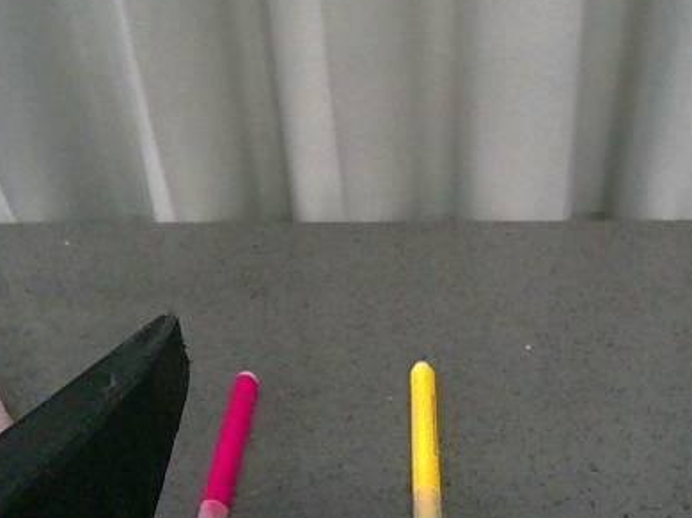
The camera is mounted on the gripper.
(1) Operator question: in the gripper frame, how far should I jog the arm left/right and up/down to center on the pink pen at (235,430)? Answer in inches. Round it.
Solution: Aligning the claw with the pink pen at (235,430) in the gripper frame takes 4 inches to the left and 11 inches down.
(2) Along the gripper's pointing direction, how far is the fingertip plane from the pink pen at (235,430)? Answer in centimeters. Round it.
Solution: The axial distance from the jaws to the pink pen at (235,430) is 22 centimeters.
